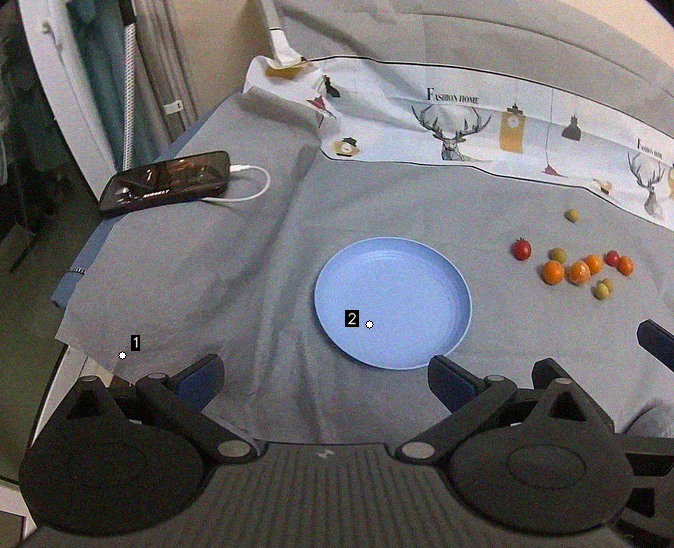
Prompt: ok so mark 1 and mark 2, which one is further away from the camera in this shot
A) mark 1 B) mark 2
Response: B

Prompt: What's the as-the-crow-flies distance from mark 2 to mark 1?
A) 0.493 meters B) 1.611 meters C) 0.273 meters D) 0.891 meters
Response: C

